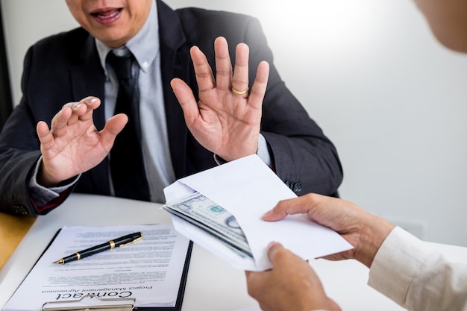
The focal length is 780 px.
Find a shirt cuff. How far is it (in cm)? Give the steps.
Location: (397, 261)
Endpoints: (386, 295), (408, 233)
Apparent span = sqrt((408 - 386)**2 + (295 - 233)**2) = 66 px
Actual span ~ 7.2 cm
Distance = focal length * actual span / apparent span = 780 * 7.2 / 66 = 85.1 cm
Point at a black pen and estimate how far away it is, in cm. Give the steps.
Location: (103, 247)
Endpoints: (54, 262), (142, 234)
Apparent span = sqrt((142 - 54)**2 + (262 - 234)**2) = 92 px
Actual span ~ 11.6 cm
Distance = focal length * actual span / apparent span = 780 * 11.6 / 92 = 98.3 cm
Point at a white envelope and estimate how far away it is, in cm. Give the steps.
Location: (248, 209)
Endpoints: (176, 181), (350, 248)
Apparent span = sqrt((350 - 176)**2 + (248 - 181)**2) = 186 px
Actual span ~ 20.3 cm
Distance = focal length * actual span / apparent span = 780 * 20.3 / 186 = 85.1 cm
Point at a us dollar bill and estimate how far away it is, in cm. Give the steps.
Location: (211, 221)
Endpoints: (177, 200), (252, 256)
Apparent span = sqrt((252 - 177)**2 + (256 - 200)**2) = 94 px
Actual span ~ 9.9 cm
Distance = focal length * actual span / apparent span = 780 * 9.9 / 94 = 82.1 cm
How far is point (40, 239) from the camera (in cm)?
103.1
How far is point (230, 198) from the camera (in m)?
0.856
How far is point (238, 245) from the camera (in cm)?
78.5
